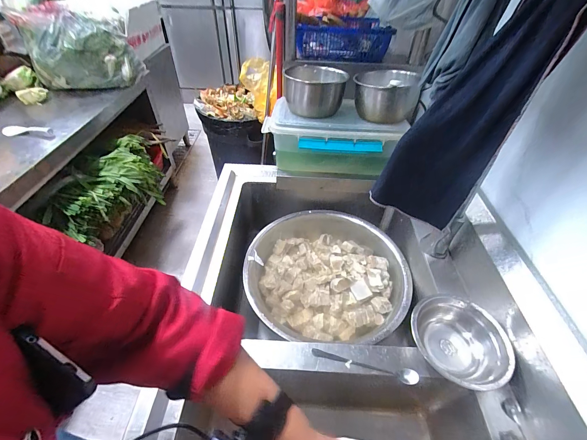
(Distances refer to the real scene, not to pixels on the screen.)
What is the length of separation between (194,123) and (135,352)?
2725 mm

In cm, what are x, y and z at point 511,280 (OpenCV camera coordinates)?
(41.9, 11.7, 54.0)

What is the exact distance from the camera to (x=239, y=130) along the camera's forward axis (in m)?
1.385

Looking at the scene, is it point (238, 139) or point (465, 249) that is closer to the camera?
point (465, 249)

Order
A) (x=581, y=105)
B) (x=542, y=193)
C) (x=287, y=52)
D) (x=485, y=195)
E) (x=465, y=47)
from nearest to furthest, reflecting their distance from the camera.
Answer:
(x=581, y=105) < (x=542, y=193) < (x=465, y=47) < (x=485, y=195) < (x=287, y=52)

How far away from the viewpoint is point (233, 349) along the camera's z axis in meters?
0.321

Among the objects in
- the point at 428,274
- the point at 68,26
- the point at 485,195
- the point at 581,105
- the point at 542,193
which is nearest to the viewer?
the point at 581,105

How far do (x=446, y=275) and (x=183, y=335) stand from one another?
65.2 cm

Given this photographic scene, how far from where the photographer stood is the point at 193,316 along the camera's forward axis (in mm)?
323

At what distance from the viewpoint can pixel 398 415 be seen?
68.5cm

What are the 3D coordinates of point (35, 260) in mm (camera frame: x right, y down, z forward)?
(-199, 31, 217)

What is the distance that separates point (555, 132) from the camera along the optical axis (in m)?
0.508

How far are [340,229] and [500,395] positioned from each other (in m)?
0.581

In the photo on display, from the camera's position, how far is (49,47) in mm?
1211

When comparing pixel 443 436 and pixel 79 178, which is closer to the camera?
pixel 443 436

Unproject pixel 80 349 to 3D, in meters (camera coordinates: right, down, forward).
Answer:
(-0.193, 0.117, 0.255)

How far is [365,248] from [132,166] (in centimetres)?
107.1

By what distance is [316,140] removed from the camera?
83.6cm

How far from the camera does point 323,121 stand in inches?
33.55

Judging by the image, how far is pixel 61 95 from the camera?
1.418 m

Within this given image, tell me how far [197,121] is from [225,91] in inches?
50.95

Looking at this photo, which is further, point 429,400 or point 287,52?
point 287,52

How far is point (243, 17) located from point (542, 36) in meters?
2.320
